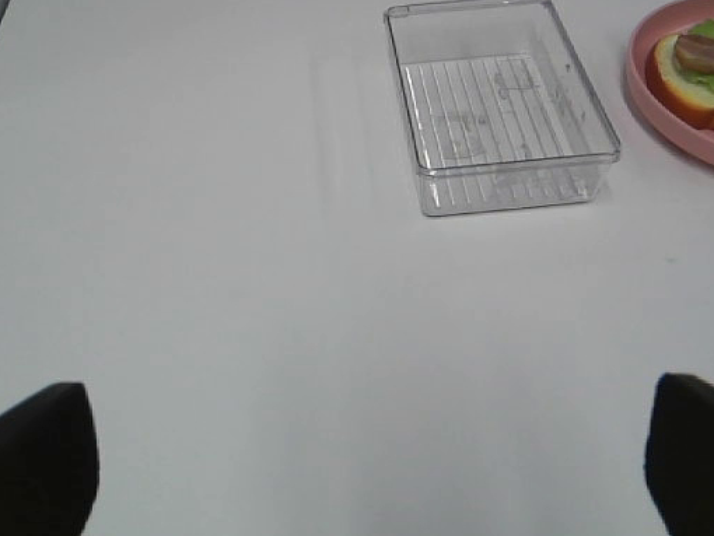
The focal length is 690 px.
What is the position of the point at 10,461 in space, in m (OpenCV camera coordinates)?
(-0.047, 0.026, 0.096)

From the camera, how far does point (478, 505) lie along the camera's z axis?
0.354m

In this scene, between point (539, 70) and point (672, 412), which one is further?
point (539, 70)

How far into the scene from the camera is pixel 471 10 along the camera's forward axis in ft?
1.809

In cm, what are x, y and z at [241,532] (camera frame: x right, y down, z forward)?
(-5.7, 13.1, 35.1)

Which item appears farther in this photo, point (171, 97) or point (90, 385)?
point (171, 97)

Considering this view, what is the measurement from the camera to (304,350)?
1.355 feet

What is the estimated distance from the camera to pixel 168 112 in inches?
21.64

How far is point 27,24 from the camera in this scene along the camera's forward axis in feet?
2.062

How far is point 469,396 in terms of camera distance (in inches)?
15.40

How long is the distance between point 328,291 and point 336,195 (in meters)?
0.084

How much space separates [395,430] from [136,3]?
0.483 metres

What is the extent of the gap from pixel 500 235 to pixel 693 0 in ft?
0.967

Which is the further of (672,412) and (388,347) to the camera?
(388,347)

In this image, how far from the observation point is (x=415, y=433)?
37.9cm

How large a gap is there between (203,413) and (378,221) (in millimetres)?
172

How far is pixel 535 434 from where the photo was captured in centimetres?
37.6

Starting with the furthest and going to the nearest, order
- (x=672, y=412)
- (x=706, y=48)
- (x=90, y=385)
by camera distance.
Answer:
(x=706, y=48), (x=90, y=385), (x=672, y=412)

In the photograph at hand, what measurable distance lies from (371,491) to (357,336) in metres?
0.094

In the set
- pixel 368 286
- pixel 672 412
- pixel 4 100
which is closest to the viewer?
pixel 672 412

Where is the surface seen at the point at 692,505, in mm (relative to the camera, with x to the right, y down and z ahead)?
(52, 37, 108)

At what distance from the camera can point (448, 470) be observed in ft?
1.200

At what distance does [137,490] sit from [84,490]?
269 millimetres
